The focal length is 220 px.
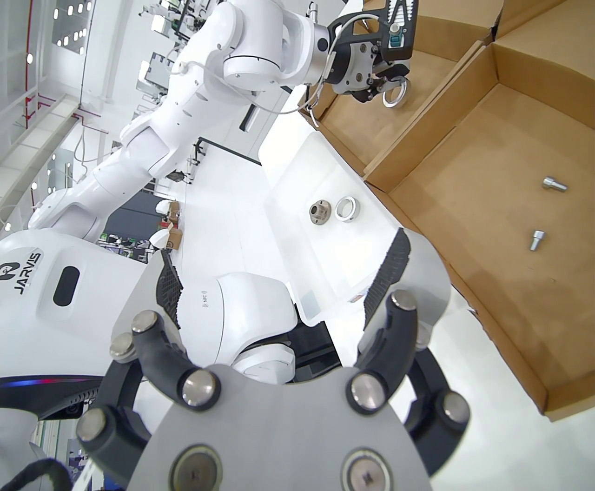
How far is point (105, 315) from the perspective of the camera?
13.46 inches

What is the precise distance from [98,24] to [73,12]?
54.5cm

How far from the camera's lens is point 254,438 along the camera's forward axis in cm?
4.8

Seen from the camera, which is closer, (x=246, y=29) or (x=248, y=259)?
(x=246, y=29)

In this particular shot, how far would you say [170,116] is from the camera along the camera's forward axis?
0.351 metres

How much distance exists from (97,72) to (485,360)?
319.01 inches

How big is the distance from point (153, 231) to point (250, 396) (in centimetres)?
500.6

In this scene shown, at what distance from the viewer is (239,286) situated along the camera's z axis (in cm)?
52.1

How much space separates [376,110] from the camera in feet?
1.403

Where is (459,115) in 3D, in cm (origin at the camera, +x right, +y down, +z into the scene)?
(24.1, -16.8, 29.2)

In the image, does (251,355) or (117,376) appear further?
(251,355)

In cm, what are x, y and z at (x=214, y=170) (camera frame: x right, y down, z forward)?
(-128.1, -113.4, 391.1)

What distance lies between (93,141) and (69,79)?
1558mm

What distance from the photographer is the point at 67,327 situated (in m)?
0.298

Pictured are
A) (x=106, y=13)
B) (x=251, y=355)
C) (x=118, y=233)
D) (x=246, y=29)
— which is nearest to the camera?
(x=246, y=29)

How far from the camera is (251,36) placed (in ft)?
0.828

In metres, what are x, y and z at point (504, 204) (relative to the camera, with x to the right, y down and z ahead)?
(0.258, -0.036, 0.245)

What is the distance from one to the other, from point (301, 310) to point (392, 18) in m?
0.390

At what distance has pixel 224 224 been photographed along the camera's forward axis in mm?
3078

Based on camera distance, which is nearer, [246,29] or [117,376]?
[117,376]

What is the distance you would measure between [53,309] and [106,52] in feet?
24.635

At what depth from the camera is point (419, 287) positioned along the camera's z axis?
76 millimetres

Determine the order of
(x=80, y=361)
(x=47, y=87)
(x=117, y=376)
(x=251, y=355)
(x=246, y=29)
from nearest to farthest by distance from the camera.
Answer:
1. (x=117, y=376)
2. (x=246, y=29)
3. (x=80, y=361)
4. (x=251, y=355)
5. (x=47, y=87)
